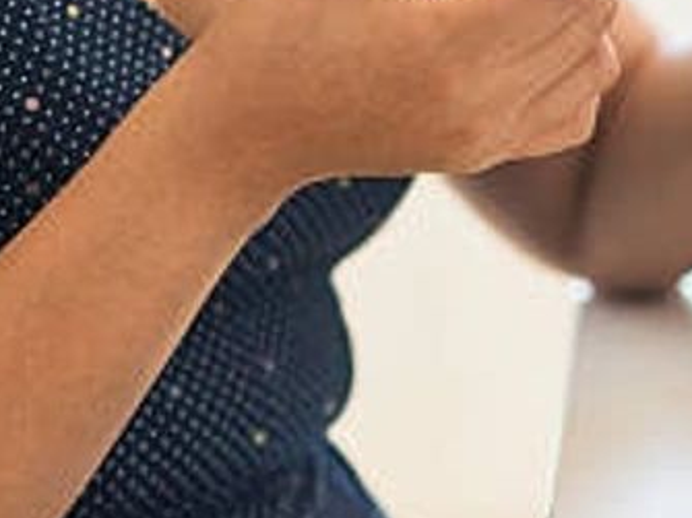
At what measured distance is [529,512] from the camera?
2240mm

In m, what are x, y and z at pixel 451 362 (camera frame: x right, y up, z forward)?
(0.07, -0.07, 2.23)

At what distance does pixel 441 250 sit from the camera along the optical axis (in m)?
2.21

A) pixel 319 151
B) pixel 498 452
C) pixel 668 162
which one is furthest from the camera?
pixel 498 452

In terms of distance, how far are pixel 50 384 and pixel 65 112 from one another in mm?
159

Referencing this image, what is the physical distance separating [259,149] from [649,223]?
1.37ft

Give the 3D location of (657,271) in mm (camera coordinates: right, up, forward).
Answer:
(129, -5, 1373)

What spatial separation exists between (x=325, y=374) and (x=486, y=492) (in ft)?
3.22

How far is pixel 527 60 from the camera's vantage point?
97 cm

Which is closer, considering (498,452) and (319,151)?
(319,151)

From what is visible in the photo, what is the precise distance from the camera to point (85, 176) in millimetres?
999

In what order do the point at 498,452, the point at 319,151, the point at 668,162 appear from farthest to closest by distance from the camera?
1. the point at 498,452
2. the point at 668,162
3. the point at 319,151

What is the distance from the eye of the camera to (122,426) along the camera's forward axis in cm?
102

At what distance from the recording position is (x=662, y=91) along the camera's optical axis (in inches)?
54.5

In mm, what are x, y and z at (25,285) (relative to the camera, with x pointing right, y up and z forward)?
(-95, -8, 998)

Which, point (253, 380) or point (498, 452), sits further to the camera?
point (498, 452)

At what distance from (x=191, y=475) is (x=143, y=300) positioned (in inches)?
7.7

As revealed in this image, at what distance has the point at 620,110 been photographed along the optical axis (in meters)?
1.40

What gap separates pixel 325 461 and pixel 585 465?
21 centimetres

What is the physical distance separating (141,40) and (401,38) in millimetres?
220

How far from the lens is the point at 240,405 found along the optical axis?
1.20 meters

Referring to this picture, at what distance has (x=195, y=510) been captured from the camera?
1.19 m
